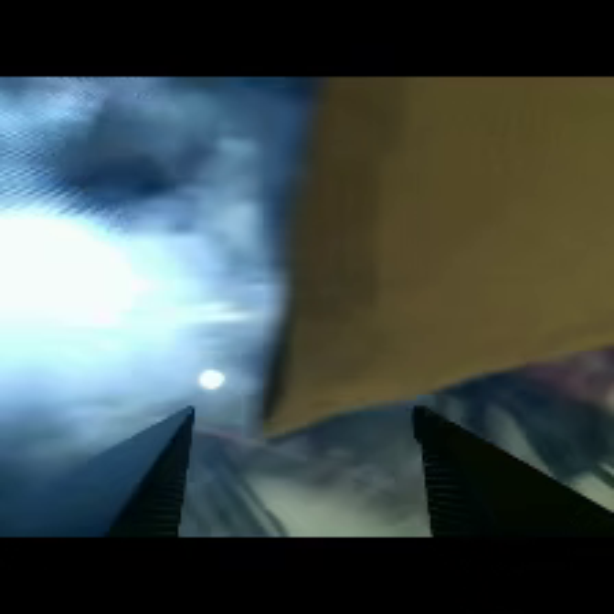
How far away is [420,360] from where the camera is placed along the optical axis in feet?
0.71

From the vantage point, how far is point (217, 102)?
14.3cm

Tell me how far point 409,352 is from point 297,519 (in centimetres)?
6.8

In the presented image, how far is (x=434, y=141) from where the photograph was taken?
0.18 metres

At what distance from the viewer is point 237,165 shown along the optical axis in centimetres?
15.2

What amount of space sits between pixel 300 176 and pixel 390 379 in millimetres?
81

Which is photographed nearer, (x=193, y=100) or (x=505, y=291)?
(x=193, y=100)

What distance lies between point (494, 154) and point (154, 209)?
104 millimetres

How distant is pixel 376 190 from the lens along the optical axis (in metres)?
0.18

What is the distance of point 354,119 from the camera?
16.3cm

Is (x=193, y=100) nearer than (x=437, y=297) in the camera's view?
Yes

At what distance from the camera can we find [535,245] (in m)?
0.22

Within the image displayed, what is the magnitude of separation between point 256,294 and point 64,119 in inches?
2.51

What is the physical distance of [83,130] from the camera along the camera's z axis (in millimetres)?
131

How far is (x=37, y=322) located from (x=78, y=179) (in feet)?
0.11

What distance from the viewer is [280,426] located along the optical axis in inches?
7.70

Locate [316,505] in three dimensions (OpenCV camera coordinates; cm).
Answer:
(1.0, 6.4, 22.3)

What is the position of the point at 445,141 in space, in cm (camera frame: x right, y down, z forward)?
(4.4, -4.9, 18.1)

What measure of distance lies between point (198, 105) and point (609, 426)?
10.20 inches

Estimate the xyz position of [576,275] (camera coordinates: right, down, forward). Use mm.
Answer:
(106, -16, 241)
